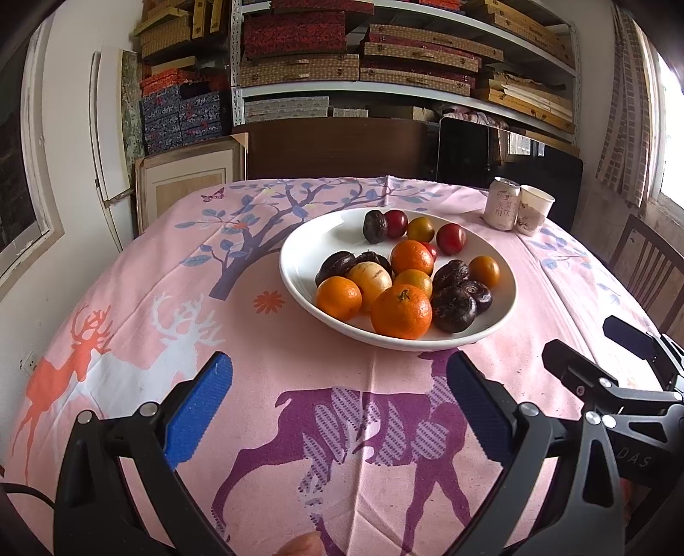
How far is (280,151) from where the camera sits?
1.053 meters

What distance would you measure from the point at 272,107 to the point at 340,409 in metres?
1.245

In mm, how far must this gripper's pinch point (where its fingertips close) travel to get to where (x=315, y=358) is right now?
80

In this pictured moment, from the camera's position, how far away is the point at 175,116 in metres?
0.970

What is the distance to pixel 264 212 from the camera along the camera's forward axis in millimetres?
435

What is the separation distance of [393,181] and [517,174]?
35.99 inches

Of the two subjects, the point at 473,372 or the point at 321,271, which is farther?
the point at 321,271

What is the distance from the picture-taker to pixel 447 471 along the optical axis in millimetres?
125

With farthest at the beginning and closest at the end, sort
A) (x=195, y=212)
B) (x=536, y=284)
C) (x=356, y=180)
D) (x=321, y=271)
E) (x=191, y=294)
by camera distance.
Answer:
1. (x=356, y=180)
2. (x=195, y=212)
3. (x=536, y=284)
4. (x=191, y=294)
5. (x=321, y=271)

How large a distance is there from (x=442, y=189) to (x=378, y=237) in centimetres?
34.0

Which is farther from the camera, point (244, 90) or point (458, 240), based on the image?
point (244, 90)

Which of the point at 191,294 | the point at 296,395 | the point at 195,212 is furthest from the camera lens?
the point at 195,212

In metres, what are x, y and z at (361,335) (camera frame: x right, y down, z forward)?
(0.015, 0.036, 0.177)

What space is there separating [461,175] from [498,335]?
1.041 metres

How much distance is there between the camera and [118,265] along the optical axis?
286mm

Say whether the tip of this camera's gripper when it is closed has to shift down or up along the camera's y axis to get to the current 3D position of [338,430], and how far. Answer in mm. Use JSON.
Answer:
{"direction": "down", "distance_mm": 64}

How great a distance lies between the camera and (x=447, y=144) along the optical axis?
95.2cm

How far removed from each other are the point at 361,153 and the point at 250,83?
61.3 cm

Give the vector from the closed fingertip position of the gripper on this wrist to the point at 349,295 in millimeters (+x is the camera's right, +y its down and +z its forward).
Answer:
(9, -24, 69)

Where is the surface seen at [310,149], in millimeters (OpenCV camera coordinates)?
(-124, -584, 1053)

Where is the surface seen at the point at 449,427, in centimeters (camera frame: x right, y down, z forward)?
(7.7, 10.2, 15.2)

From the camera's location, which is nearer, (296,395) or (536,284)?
(296,395)

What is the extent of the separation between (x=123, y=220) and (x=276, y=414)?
4.743 feet

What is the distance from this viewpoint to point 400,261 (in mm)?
245

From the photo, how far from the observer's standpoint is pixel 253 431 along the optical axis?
0.150 m

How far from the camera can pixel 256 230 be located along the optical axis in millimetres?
381

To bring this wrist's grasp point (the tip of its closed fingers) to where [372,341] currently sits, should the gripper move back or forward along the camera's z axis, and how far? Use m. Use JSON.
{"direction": "forward", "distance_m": 0.047}
